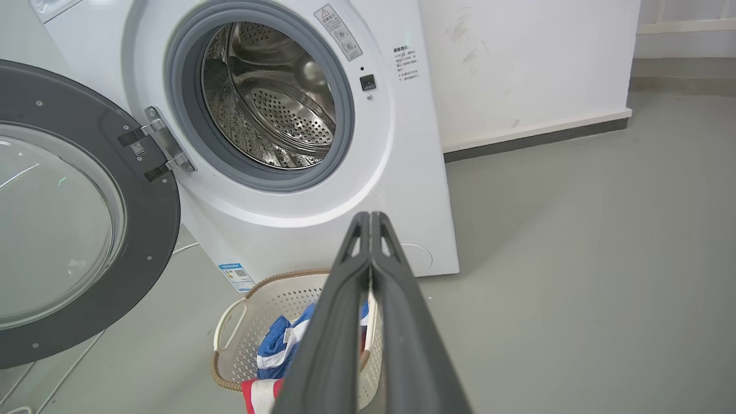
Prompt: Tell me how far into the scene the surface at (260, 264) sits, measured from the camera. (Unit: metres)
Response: 0.718 m

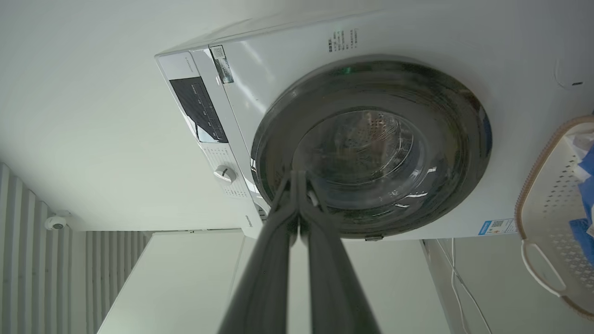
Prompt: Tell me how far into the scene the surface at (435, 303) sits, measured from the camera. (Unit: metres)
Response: 1.128 m

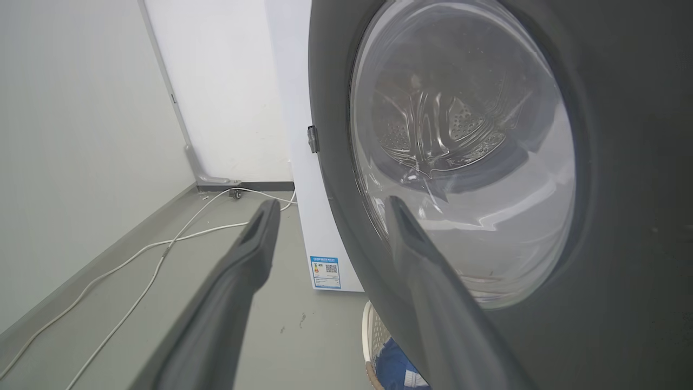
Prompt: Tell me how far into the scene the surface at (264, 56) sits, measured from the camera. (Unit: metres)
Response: 0.979 m

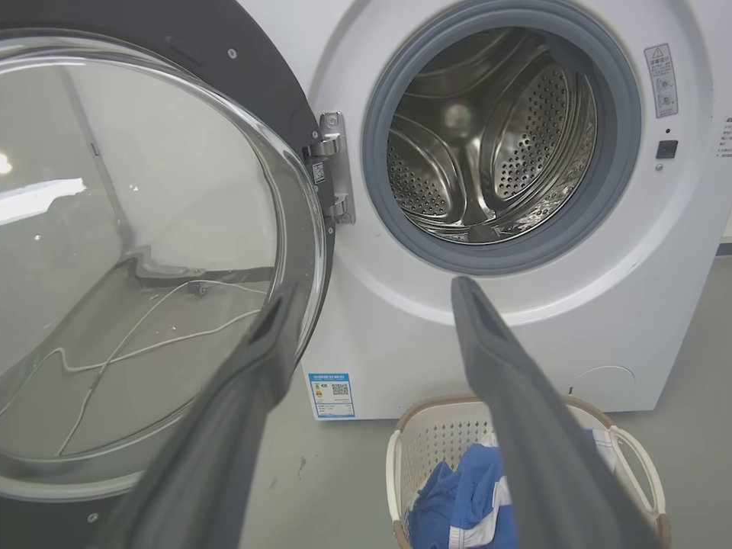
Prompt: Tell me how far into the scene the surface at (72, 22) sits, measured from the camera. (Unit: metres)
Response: 0.226 m

